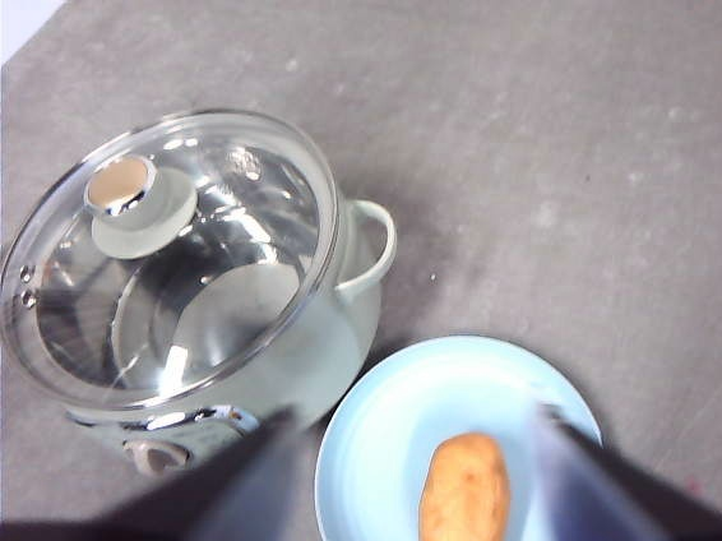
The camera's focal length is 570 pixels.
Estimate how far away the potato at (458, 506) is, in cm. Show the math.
True size ≈ 5.3 cm
Endpoints: (421, 502), (506, 513)
Size in the image = √((506 − 421)² + (513 − 502)²) = 86 px
Distance = focal length × true size / size in the image = 570 × 5.3 / 86 = 35.1 cm
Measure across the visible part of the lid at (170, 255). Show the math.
True size ≈ 23.5 cm
Endpoints: (31, 372), (309, 140)
Size in the image = √((309 − 31)² + (372 − 140)²) = 362 px
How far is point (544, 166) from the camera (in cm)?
53.7
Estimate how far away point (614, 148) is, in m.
0.533
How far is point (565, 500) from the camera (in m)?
0.108
